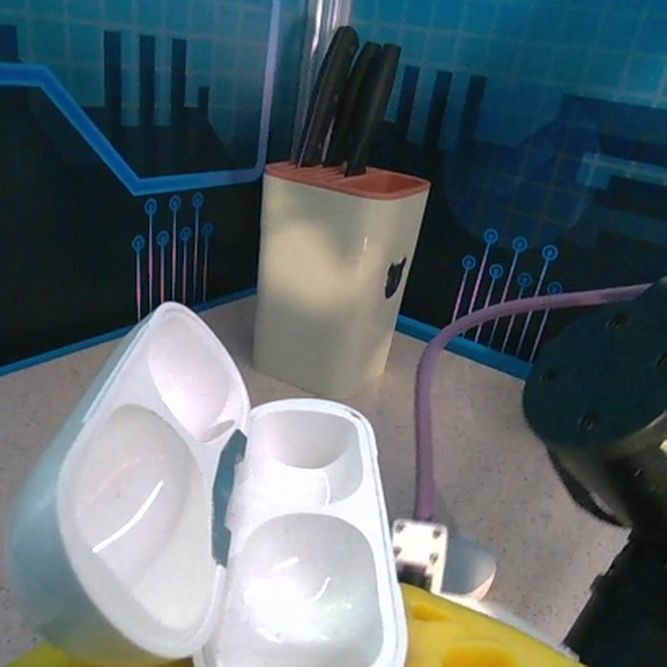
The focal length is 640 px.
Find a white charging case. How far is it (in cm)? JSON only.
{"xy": [204, 527], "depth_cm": 6.9}
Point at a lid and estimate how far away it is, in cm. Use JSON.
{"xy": [132, 492], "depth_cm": 6.3}
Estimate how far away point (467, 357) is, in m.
0.80
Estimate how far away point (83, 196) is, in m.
0.64
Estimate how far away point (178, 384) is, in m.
0.09
